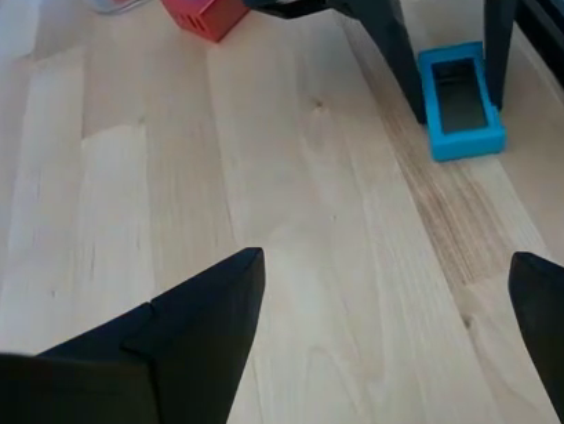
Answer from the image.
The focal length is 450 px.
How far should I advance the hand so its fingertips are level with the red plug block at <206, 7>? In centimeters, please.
21.9 cm
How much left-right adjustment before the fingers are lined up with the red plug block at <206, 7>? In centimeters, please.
left 10.1 cm
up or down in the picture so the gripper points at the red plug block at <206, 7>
up
